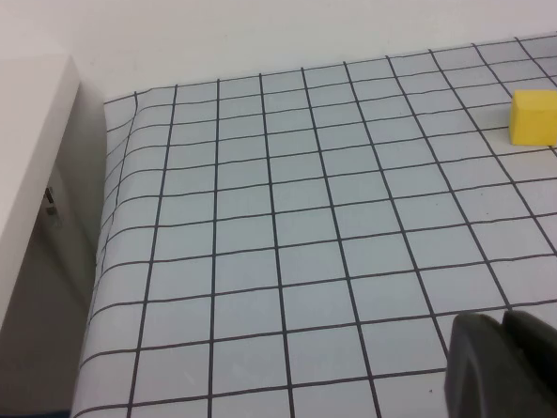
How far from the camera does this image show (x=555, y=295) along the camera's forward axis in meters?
0.42

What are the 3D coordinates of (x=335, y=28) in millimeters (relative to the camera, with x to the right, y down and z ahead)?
(73, -229, 728)

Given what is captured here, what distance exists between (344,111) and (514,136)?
0.19m

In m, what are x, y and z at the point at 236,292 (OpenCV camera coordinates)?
(-0.033, 0.066, 0.450)

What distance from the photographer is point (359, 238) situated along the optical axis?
0.48 metres

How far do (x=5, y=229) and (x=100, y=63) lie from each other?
346 mm

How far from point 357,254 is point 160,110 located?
35.5 cm

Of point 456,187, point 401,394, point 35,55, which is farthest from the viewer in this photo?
point 35,55

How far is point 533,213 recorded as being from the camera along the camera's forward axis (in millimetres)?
486

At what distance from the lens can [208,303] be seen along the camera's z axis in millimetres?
444

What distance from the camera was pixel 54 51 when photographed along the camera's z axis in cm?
72.1

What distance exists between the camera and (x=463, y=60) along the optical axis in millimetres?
726

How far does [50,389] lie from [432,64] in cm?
88.8

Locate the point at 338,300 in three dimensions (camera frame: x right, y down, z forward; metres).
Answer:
(0.046, 0.069, 0.434)

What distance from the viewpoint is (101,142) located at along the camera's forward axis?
0.81 metres

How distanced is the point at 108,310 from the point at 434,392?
0.821 ft

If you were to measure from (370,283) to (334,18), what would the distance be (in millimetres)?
405

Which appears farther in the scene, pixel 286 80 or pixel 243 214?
pixel 286 80

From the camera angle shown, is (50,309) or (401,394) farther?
(50,309)

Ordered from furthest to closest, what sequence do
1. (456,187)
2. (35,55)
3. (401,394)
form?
(35,55) > (456,187) > (401,394)

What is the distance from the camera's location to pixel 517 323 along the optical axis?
106 millimetres

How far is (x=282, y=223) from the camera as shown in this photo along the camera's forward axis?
512mm
